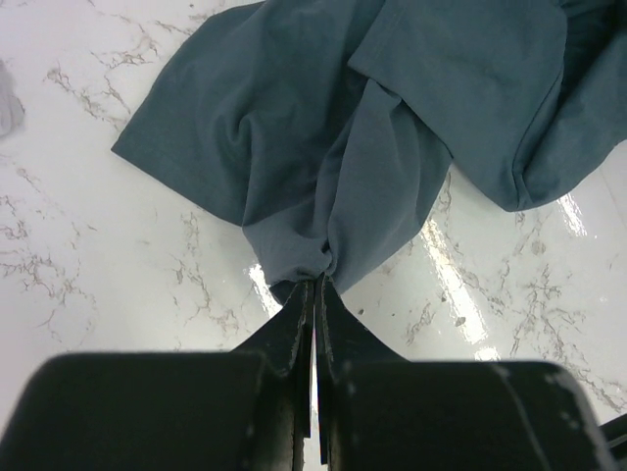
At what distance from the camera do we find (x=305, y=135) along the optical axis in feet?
0.982

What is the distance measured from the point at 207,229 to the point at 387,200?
15.6 centimetres

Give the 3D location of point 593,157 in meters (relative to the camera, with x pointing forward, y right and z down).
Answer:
(0.301, 0.217, -0.063)

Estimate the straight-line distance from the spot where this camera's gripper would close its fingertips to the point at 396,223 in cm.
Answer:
12.7

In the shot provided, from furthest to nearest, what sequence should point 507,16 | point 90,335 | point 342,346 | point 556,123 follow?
point 90,335, point 556,123, point 507,16, point 342,346

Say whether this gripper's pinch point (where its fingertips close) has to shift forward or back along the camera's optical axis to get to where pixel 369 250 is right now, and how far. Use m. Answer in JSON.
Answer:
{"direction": "forward", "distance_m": 0.092}

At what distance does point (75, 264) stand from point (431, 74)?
0.320 meters

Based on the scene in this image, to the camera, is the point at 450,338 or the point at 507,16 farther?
the point at 450,338

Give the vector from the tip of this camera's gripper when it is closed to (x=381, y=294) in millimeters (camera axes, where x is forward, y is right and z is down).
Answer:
(178, 55, 31)

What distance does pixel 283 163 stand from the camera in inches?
11.56

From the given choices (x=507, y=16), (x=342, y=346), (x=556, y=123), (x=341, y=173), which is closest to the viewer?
(x=342, y=346)

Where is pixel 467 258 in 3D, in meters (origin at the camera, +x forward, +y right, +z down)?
(0.329, 0.128, 0.019)

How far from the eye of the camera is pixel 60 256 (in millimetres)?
319

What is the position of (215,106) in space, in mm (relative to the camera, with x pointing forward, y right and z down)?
(295, -80, -100)

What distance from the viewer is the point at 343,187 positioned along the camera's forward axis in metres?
0.241

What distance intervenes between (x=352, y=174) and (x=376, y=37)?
105mm

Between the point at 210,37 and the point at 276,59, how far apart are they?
0.197ft

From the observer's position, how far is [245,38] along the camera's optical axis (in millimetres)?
291

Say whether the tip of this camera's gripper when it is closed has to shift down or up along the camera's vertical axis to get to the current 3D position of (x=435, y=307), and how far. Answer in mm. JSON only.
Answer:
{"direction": "down", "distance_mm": 42}

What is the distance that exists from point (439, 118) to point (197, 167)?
189 mm

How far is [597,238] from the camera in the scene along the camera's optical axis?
0.332 m

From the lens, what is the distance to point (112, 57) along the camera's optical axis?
0.317 metres

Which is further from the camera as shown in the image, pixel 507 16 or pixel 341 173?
pixel 507 16

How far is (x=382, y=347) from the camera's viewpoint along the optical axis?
0.080 m

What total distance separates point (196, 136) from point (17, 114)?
157 millimetres

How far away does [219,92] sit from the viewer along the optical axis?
294 mm

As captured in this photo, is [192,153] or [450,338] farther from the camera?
[450,338]
